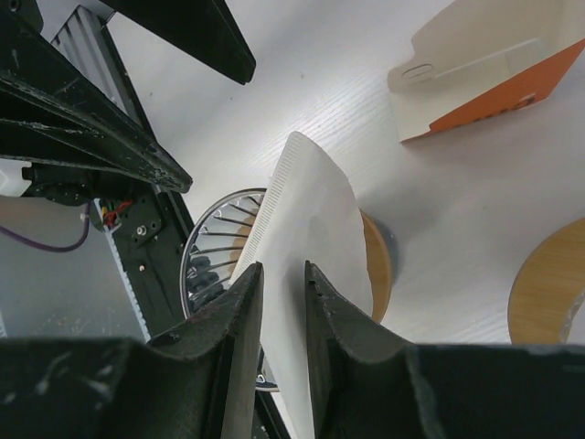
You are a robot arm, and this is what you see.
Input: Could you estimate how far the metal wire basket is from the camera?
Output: 22.4 cm
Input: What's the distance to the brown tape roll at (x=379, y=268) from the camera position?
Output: 22.0 cm
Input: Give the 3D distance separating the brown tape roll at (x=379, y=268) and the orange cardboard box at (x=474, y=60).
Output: 23.0 cm
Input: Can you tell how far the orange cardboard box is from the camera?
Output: 32.0 cm
